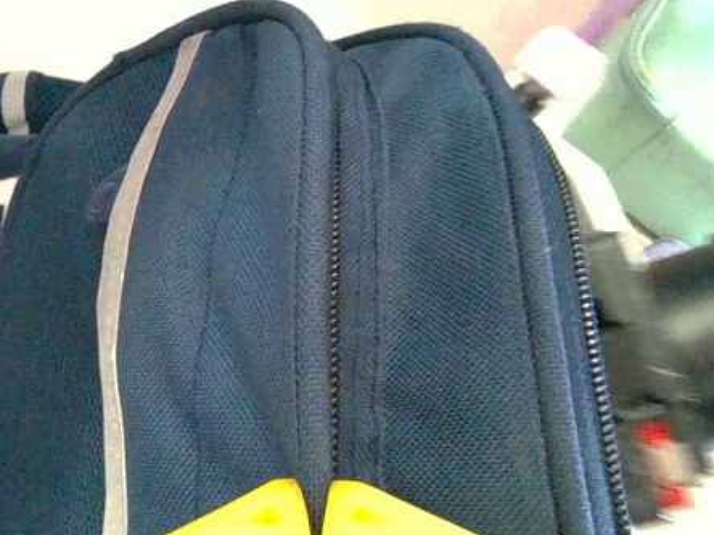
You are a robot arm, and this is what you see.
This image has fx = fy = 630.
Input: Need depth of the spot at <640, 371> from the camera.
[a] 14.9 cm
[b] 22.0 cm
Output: [a] 14.9 cm
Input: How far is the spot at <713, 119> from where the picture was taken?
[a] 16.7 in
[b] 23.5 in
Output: [a] 16.7 in
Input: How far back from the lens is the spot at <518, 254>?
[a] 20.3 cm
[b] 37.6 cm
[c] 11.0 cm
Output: [c] 11.0 cm
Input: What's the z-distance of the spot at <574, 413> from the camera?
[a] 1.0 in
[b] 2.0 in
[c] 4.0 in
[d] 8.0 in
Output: [c] 4.0 in
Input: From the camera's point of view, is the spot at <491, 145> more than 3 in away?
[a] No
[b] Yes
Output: [b] Yes
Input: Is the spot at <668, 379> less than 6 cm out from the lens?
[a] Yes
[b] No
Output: [b] No
